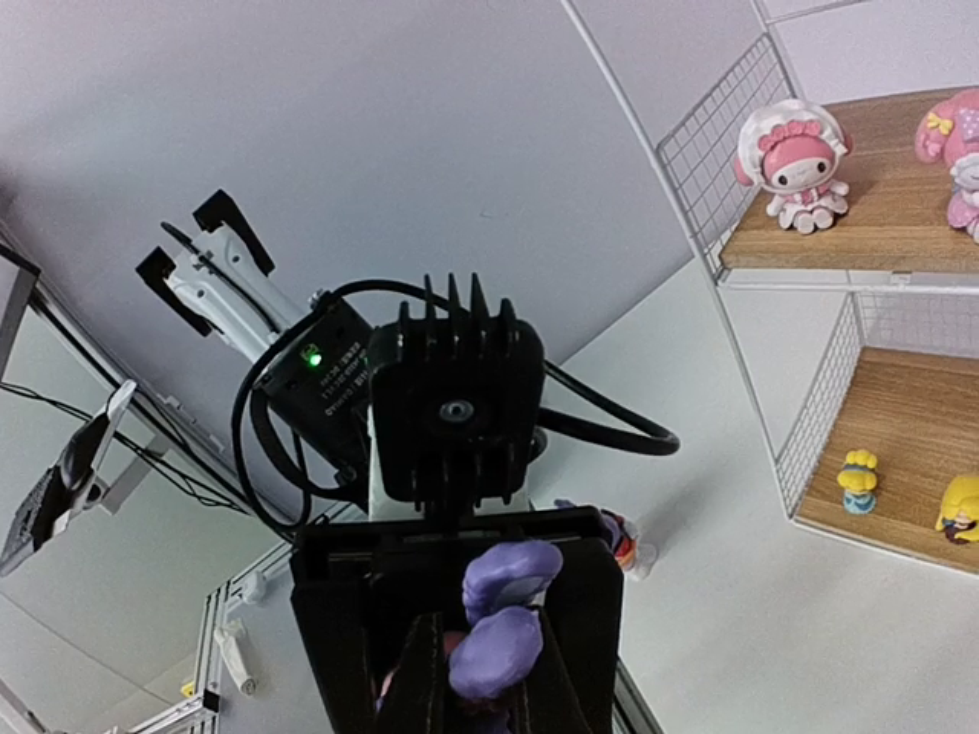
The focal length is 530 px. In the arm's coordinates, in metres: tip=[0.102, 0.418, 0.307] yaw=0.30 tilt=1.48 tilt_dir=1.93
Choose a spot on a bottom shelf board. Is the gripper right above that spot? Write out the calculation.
Bottom shelf board: pixel (909, 412)
Spot straight below the gripper: below the picture
Gap right in the picture: about 0.229 m
Gap up in the picture: about 0.206 m
Picture right, in the arm's axes = (cos(yaw), sin(yaw)) = (cos(0.30), sin(0.30)) = (0.955, 0.296)
Picture up, in the arm's axes = (-sin(yaw), cos(yaw)) = (-0.296, 0.955)
Move = gap right * picture right + gap up * picture up = 0.229 * (0.955, 0.296) + 0.206 * (-0.296, 0.955) = (0.158, 0.265) m
Target = tip + move = (0.102, 0.418) + (0.158, 0.265) = (0.260, 0.683) m
Length of the move = sqrt(0.158^2 + 0.265^2) = 0.309 m
Lined up (within 0.02 m)? 0.309 >= 0.02, so no
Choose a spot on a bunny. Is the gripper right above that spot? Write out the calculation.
Bunny: pixel (793, 144)
Spot straight below the gripper: below the picture
Gap right in the picture: about 0.157 m
Gap up in the picture: about 0.156 m
Picture right, in the arm's axes = (cos(yaw), sin(yaw)) = (cos(0.30), sin(0.30)) = (0.955, 0.296)
Picture up, in the arm's axes = (-sin(yaw), cos(yaw)) = (-0.296, 0.955)
Move = gap right * picture right + gap up * picture up = 0.157 * (0.955, 0.296) + 0.156 * (-0.296, 0.955) = (0.104, 0.195) m
Target = tip + move = (0.102, 0.418) + (0.104, 0.195) = (0.206, 0.613) m
Length of the move = sqrt(0.104^2 + 0.195^2) = 0.221 m
Lined up (within 0.02 m)? 0.221 >= 0.02, so no
